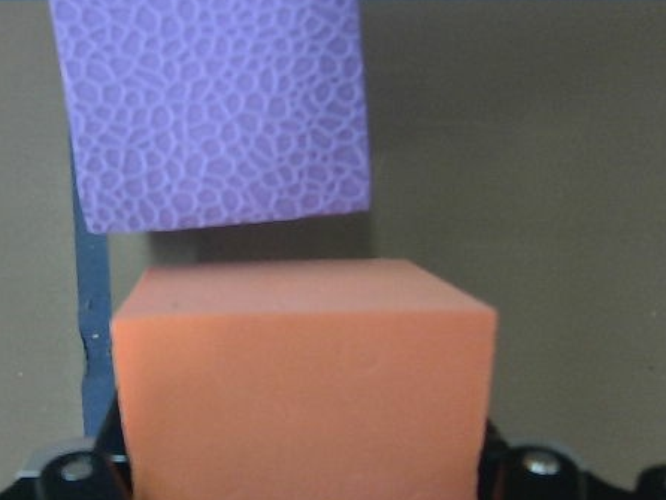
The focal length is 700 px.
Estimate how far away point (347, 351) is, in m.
0.11
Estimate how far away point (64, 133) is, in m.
0.20
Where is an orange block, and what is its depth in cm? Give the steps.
Pixel: (303, 399)
Edges: (124, 424), (483, 424)
Size in the image = 483 - 124 = 359 px
True size ≈ 5.9 cm
Depth = focal length * true size / size in the image = 700 * 5.9 / 359 = 11.5 cm
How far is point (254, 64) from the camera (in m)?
0.13
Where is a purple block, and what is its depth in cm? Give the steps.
Pixel: (211, 41)
Edges: (67, 86), (360, 54)
Size in the image = sqrt((360 - 67)^2 + (86 - 54)^2) = 295 px
True size ≈ 5.7 cm
Depth = focal length * true size / size in the image = 700 * 5.7 / 295 = 13.5 cm
